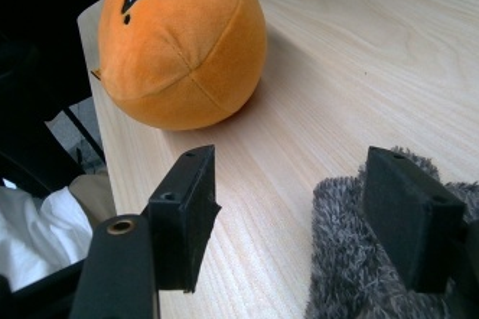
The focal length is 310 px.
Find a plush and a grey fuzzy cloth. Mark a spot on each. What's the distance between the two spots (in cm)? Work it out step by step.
Plush: pixel (182, 25), depth ≈ 17.3 cm
Grey fuzzy cloth: pixel (355, 290), depth ≈ 12.7 cm
Gap across the image ≈ 15.0 cm
Depth gap = 17.3 - 12.7 = 4.6 cm
Distance = sqrt(gap across the image^2 + depth gap^2) = sqrt(15.0^2 + 4.6^2) = 15.7 cm
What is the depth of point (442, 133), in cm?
17.6
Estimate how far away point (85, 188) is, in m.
0.389
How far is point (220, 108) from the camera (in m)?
0.205
